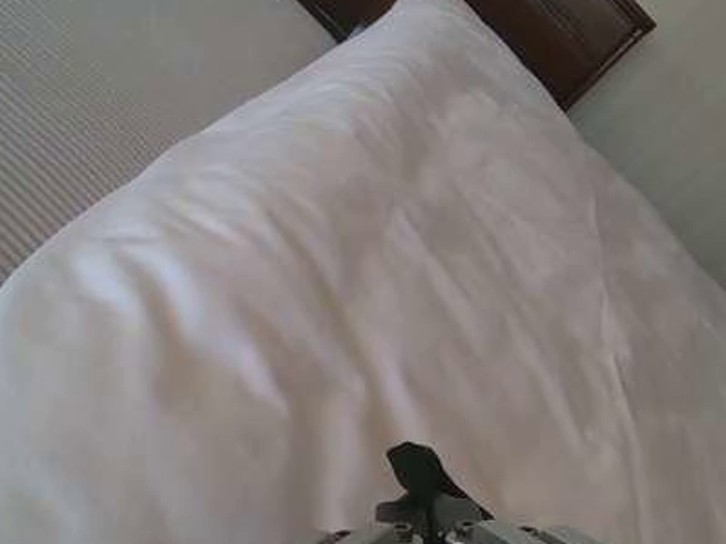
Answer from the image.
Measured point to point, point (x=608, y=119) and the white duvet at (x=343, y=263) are 3132 millimetres apart.
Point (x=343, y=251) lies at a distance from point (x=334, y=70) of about 449 millimetres.
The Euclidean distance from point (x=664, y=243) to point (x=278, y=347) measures 1002 millimetres.
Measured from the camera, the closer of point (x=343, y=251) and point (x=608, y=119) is point (x=343, y=251).
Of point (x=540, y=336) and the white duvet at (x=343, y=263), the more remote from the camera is point (x=540, y=336).
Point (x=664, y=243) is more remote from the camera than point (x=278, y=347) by 853 millimetres.
